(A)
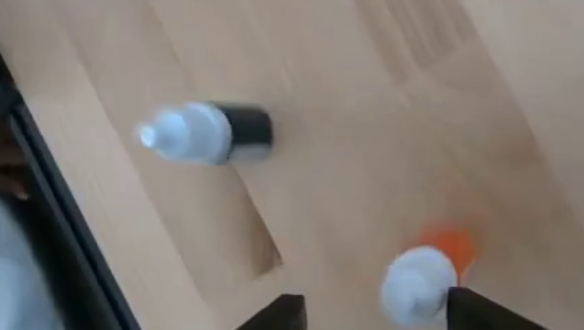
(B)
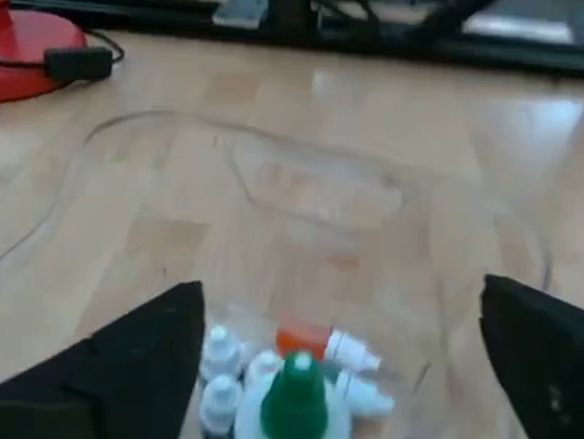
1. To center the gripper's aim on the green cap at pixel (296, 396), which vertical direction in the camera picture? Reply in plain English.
In image space, the end effector points at the green cap at pixel (296, 396) after moving down.
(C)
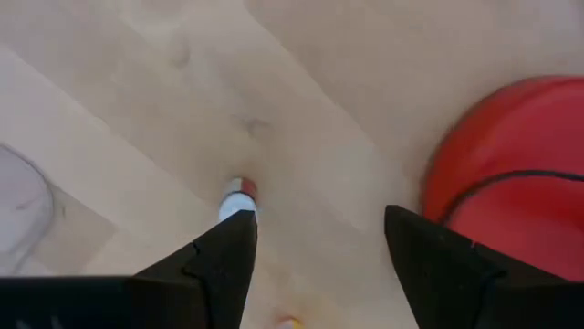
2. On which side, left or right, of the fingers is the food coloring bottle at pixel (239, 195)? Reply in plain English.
To center on the food coloring bottle at pixel (239, 195), the arm must translate left.
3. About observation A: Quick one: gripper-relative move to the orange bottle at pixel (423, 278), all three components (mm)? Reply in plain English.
Reaching the orange bottle at pixel (423, 278) means the fingers travel 10 millimetres to the right, 8 millimetres up and 2 millimetres back.
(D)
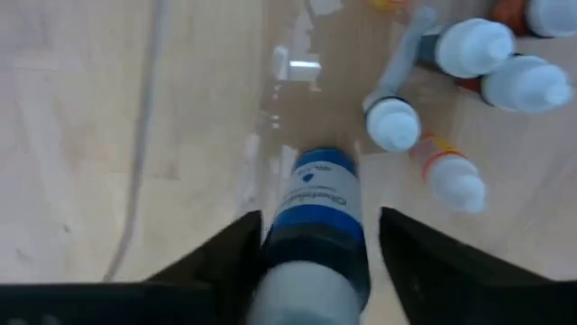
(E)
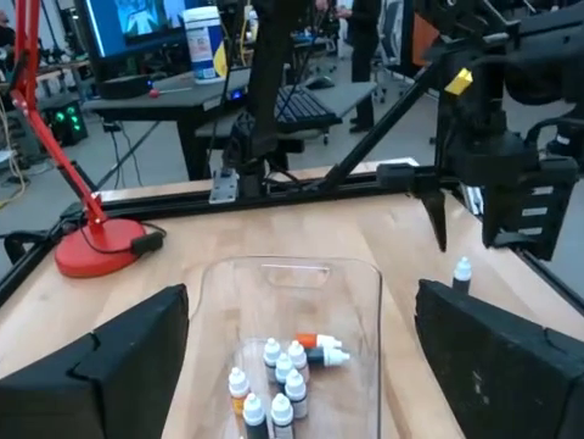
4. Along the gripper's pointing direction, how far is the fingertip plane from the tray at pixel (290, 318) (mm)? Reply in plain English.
Measured along the approach axis, the fingertips are short of the tray at pixel (290, 318) by 301 millimetres.
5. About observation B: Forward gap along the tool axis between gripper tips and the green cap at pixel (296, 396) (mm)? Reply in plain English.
For the fingertips to be even with the green cap at pixel (296, 396), the arm must advance 25 millimetres.
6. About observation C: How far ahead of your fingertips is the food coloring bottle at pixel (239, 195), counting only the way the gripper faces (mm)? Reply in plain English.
Counting only the direction the gripper points, the food coloring bottle at pixel (239, 195) is ahead of the jaw tips by 44 millimetres.
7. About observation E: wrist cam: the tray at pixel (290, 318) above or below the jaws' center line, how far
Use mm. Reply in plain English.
Seen from the wrist camera, the tray at pixel (290, 318) sits off the gripper axis vertically, at 207 millimetres down.
